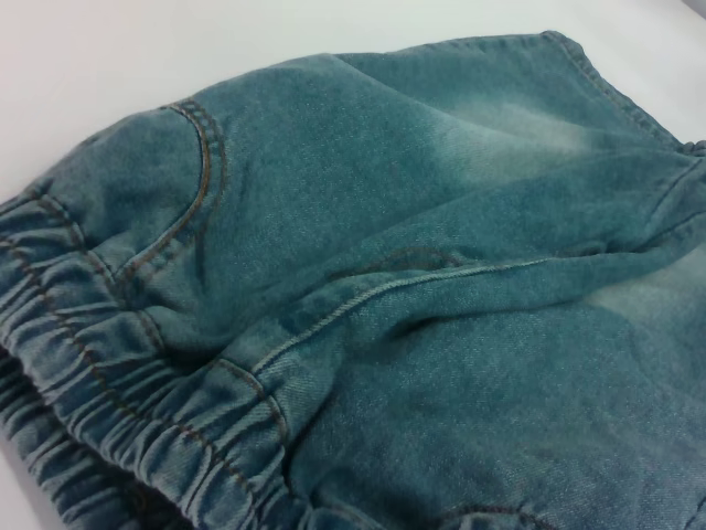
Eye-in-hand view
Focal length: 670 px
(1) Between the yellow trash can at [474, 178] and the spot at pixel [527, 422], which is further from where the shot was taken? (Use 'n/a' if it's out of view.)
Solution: n/a
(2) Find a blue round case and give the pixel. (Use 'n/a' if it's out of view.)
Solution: n/a
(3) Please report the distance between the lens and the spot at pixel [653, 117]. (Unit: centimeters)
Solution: 53.1 cm.
